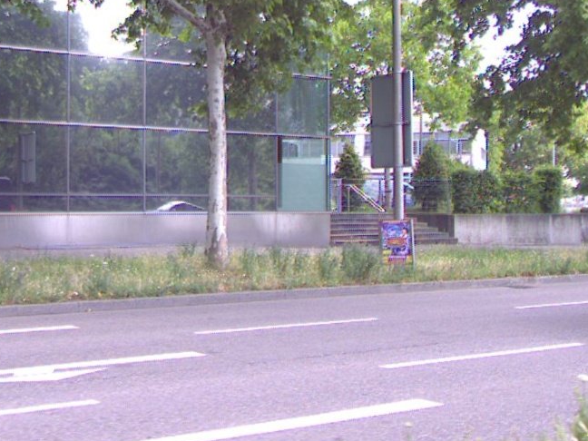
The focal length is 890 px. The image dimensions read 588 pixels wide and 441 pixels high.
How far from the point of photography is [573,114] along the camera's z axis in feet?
91.3

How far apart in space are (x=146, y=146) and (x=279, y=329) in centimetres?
6439

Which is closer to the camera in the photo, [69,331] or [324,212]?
[69,331]

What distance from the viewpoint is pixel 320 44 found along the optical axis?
20.2 meters

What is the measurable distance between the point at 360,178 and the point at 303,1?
72.0 feet

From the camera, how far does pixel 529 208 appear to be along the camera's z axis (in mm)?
38650

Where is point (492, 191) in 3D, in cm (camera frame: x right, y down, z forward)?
(759, -114, 3739)

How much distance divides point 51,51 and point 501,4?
14.2 meters

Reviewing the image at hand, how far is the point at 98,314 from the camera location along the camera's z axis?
12.1m

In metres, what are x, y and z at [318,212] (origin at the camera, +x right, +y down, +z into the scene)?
(0.76, -0.26, 31.14)

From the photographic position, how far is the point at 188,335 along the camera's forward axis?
10.1m

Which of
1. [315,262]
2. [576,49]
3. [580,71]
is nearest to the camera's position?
[315,262]

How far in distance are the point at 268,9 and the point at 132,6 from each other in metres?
4.28

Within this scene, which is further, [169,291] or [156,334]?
[169,291]

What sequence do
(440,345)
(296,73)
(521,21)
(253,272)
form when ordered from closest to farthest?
(440,345), (253,272), (296,73), (521,21)

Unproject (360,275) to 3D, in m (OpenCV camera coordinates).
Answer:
(1.17, 0.98, 17.30)

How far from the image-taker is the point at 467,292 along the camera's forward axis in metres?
16.1

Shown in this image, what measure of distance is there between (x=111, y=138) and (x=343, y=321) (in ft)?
163

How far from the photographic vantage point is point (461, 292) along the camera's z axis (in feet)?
52.9

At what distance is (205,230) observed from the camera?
28.1m

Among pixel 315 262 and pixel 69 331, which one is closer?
pixel 69 331

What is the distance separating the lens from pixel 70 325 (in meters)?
10.8

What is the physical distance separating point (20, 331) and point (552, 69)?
74.1 feet
